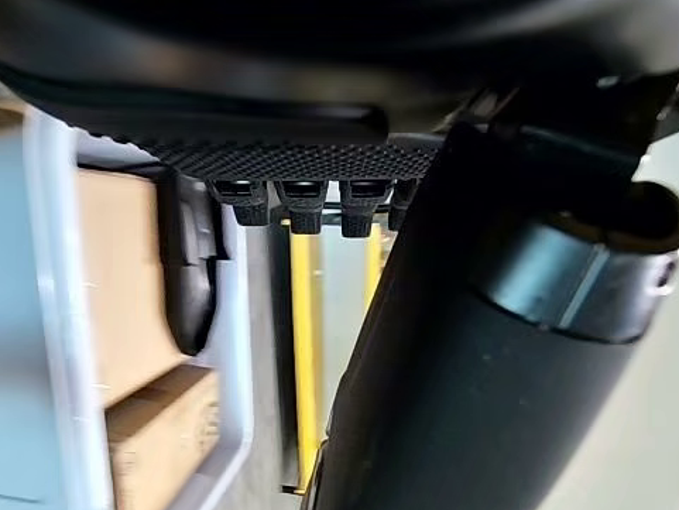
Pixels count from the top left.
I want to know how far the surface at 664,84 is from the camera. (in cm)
Roughly 4.9 cm from the viewpoint.
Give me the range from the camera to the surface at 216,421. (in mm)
759 mm from the camera.
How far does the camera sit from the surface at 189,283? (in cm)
I'd say 67.2 cm.
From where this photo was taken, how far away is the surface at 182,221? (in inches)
Around 25.7 in.
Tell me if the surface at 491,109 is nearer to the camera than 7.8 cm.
Yes.
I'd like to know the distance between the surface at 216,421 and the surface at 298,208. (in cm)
The distance is about 72.7 cm.
